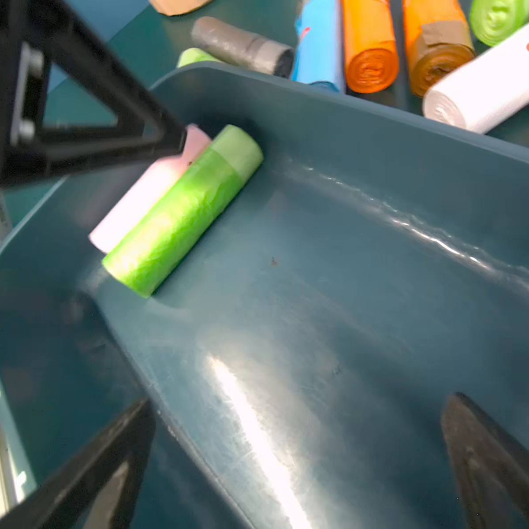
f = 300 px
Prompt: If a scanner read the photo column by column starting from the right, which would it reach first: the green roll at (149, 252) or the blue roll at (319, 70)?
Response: the blue roll

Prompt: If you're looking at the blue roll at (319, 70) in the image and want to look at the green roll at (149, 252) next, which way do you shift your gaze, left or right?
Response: left

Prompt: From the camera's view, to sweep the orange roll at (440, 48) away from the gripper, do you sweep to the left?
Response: no

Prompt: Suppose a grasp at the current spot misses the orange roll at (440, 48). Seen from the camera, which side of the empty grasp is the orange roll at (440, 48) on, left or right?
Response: right

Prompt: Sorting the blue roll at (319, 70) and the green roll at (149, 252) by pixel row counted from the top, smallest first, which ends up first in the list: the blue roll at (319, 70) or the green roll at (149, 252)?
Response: the blue roll

